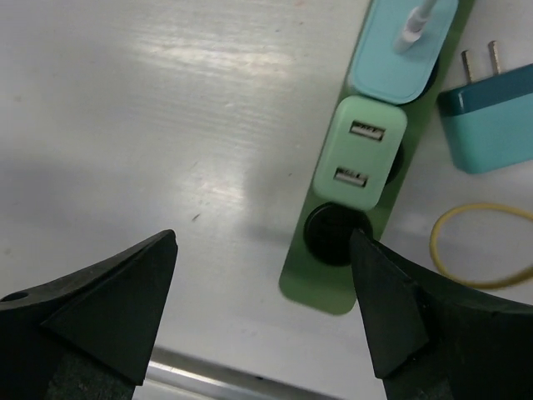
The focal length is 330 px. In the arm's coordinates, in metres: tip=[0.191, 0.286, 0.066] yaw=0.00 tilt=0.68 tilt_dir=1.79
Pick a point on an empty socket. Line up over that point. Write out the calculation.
Empty socket: at (337, 232)
Where the gripper would land: (283, 206)
Offset right in the image: about 0.034 m
Offset up in the image: about -0.006 m
Image right, in the arm's axes = (cos(yaw), sin(yaw)) = (cos(0.00), sin(0.00)) = (1.000, 0.000)
Image up, in the arm's axes = (-sin(yaw), cos(yaw)) = (0.000, 1.000)
Move = offset right * image right + offset up * image up = 0.034 * (1.000, 0.000) + (-0.006) * (0.000, 1.000) = (0.034, -0.006) m
New position = tip + move = (0.191, 0.286) + (0.034, -0.006) = (0.225, 0.280) m
Length of the move = sqrt(0.034^2 + (-0.006)^2) = 0.035 m
Lined up to begin with (within 0.02 m)? 0.035 >= 0.02, so no
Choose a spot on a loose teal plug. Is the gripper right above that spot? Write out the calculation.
Loose teal plug: at (491, 126)
Where the gripper would land: (283, 206)
Offset right in the image: about 0.107 m
Offset up in the image: about 0.050 m
Image right, in the arm's axes = (cos(yaw), sin(yaw)) = (cos(0.00), sin(0.00)) = (1.000, 0.000)
Image up, in the arm's axes = (-sin(yaw), cos(yaw)) = (0.000, 1.000)
Move = offset right * image right + offset up * image up = 0.107 * (1.000, 0.000) + 0.050 * (0.000, 1.000) = (0.107, 0.050) m
New position = tip + move = (0.191, 0.286) + (0.107, 0.050) = (0.298, 0.336) m
Length of the move = sqrt(0.107^2 + 0.050^2) = 0.118 m
Lined up (within 0.02 m)? 0.118 >= 0.02, so no
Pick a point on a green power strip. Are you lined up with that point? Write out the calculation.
Green power strip: at (329, 292)
Where the gripper would land: (283, 206)
Offset right in the image: about 0.031 m
Offset up in the image: about -0.042 m
Image right, in the arm's axes = (cos(yaw), sin(yaw)) = (cos(0.00), sin(0.00)) = (1.000, 0.000)
Image up, in the arm's axes = (-sin(yaw), cos(yaw)) = (0.000, 1.000)
Move = offset right * image right + offset up * image up = 0.031 * (1.000, 0.000) + (-0.042) * (0.000, 1.000) = (0.031, -0.042) m
New position = tip + move = (0.191, 0.286) + (0.031, -0.042) = (0.222, 0.244) m
Length of the move = sqrt(0.031^2 + (-0.042)^2) = 0.052 m
Lined up (within 0.02 m)? 0.052 >= 0.02, so no
